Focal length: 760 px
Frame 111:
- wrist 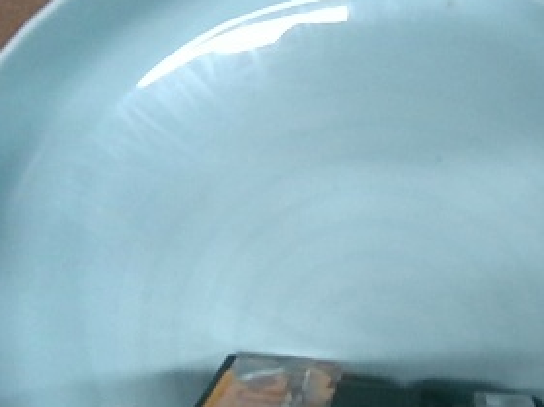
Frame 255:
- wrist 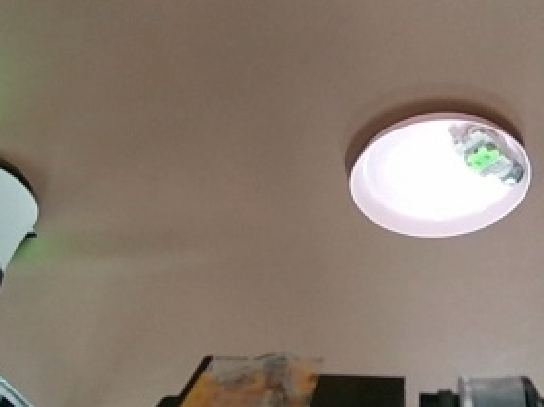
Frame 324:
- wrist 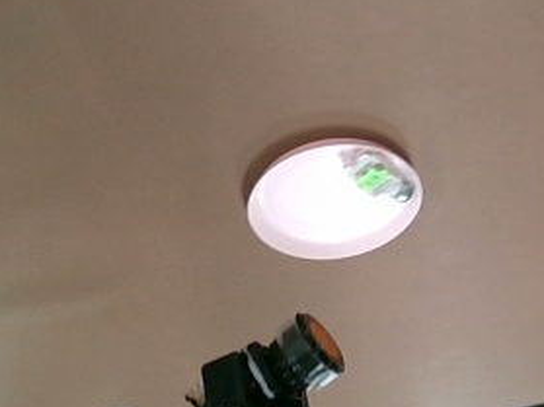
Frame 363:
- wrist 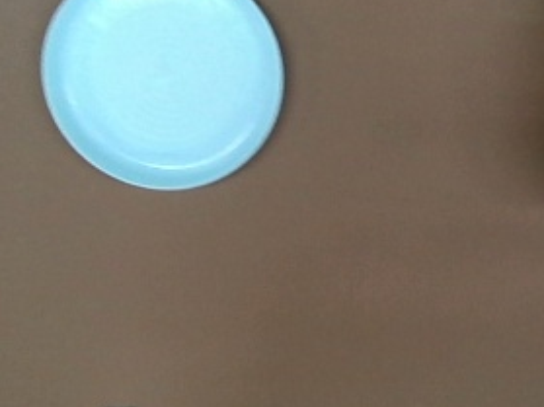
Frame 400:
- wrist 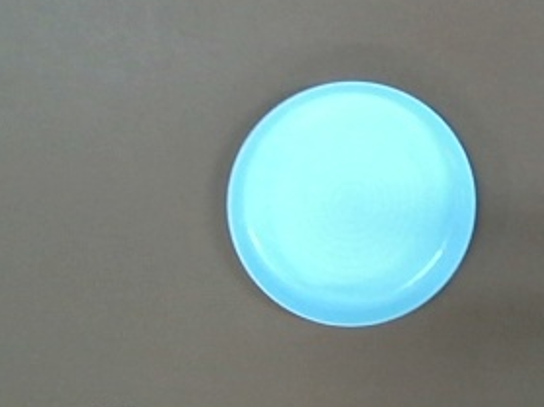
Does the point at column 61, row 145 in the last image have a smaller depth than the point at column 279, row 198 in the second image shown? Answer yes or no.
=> Yes
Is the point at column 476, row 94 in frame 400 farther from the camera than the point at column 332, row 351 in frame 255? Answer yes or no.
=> No
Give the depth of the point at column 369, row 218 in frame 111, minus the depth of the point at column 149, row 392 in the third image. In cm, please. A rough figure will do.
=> -94 centimeters
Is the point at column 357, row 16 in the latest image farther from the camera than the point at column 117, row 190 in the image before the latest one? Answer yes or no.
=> No
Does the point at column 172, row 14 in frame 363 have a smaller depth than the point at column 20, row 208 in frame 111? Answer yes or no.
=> No
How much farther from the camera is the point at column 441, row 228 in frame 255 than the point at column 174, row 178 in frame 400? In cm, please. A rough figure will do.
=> 21 centimeters
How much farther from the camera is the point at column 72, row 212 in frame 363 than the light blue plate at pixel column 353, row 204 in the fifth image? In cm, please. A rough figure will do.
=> 9 centimeters
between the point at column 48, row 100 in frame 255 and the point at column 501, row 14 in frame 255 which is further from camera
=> The point at column 48, row 100 in frame 255
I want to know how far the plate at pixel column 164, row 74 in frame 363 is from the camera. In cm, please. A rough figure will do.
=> About 64 centimeters
